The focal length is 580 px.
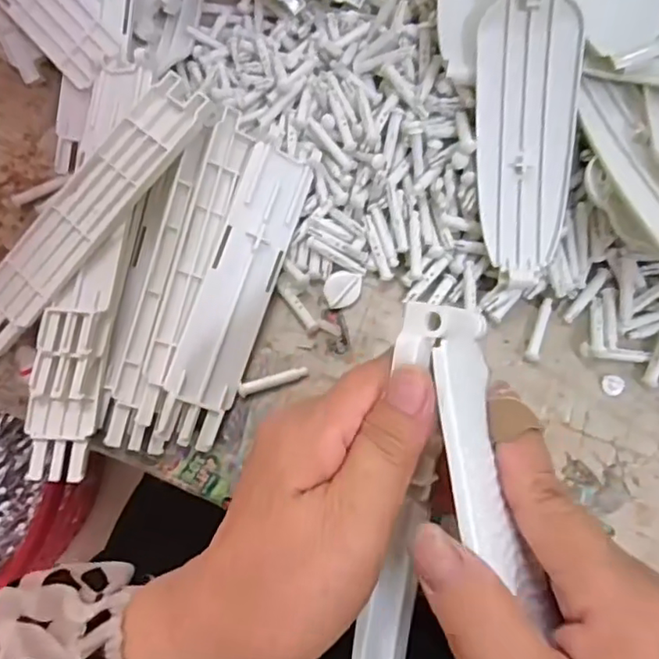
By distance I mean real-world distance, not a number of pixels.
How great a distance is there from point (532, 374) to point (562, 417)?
0.027m

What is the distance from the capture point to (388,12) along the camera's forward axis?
35.0cm

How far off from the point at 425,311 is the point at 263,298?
0.151 m

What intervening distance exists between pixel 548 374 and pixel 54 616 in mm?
257

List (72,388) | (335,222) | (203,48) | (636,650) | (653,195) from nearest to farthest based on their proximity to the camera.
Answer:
1. (636,650)
2. (653,195)
3. (72,388)
4. (335,222)
5. (203,48)

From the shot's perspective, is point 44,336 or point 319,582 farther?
point 44,336

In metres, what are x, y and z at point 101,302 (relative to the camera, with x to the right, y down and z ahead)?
(-0.124, -0.015, 0.316)

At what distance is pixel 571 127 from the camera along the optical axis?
1.007 ft

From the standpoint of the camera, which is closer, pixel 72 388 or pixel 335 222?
pixel 72 388

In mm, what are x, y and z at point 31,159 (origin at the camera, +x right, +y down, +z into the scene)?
(-199, -113, 387)

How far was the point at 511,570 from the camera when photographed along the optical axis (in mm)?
183

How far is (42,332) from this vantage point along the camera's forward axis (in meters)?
0.316

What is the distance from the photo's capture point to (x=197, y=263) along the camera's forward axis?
0.320 m

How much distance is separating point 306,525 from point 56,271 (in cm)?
22.7

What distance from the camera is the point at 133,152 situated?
32.2cm

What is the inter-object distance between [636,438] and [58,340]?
12.42 inches

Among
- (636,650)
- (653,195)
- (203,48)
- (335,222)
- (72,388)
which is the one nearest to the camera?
(636,650)

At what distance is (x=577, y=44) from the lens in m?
0.297

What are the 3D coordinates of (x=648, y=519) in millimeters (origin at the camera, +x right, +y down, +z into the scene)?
(162, 96, 294)

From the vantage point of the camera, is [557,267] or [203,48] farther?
[203,48]

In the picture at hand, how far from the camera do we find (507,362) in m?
0.326

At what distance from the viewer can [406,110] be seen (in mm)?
340

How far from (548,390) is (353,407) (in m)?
0.171
